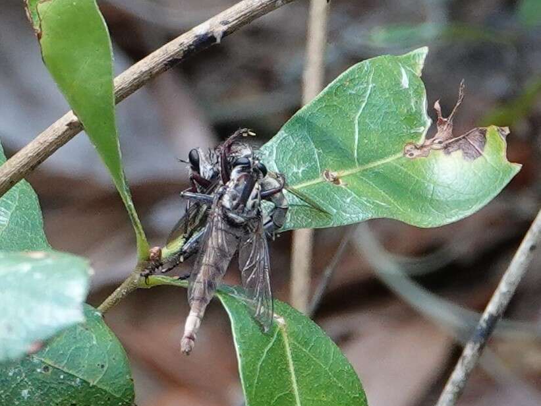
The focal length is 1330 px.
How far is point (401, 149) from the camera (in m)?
0.171
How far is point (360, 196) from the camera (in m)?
0.168
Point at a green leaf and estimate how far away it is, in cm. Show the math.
Pixel: (373, 154)
Edge pixels: (275, 136), (514, 174)
Size in pixels = √((514 - 275)² + (174 - 136)²) = 242 px
True size ≈ 3.1 cm
Depth = focal length · true size / size in pixels = 1330 · 3.1 / 242 = 17.0 cm
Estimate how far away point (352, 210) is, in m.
0.167
